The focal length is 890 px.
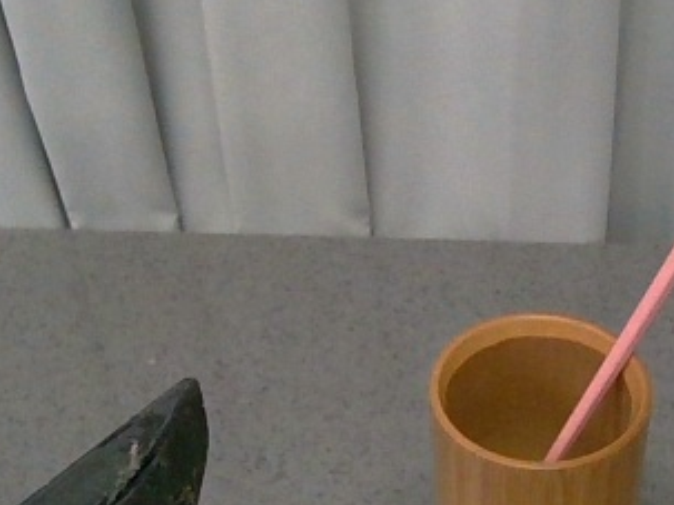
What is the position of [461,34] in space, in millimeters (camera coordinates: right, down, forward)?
(80, -140, 557)

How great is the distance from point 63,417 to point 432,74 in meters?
0.30

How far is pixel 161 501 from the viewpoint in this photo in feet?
0.30

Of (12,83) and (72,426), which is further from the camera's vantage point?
(12,83)

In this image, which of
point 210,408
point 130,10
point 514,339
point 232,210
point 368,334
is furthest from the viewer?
point 232,210

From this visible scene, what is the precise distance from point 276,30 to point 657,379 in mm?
313

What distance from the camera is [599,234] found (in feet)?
2.04

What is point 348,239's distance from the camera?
0.64 m

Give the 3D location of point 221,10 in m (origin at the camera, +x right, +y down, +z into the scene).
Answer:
(-0.070, -0.149, 0.555)

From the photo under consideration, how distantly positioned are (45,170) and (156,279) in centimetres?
12.2

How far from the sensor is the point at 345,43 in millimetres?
569

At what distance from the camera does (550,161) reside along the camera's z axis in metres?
0.58

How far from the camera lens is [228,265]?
2.064ft

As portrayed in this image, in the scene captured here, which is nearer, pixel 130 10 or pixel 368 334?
pixel 368 334

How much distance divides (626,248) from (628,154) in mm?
67

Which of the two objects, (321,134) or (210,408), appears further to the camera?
(321,134)

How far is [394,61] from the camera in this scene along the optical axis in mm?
589

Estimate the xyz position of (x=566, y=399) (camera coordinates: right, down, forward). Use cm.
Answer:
(9.3, 6.0, 35.4)

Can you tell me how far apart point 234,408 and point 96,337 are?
11.7 centimetres

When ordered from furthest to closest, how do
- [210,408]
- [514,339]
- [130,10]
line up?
[130,10] > [210,408] > [514,339]

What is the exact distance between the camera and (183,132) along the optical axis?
641 mm

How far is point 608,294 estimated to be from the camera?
1.843ft

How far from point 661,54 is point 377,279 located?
0.799 feet
